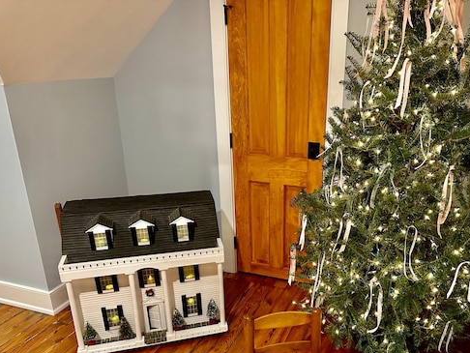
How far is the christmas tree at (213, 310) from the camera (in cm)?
299.6
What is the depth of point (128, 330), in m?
2.84
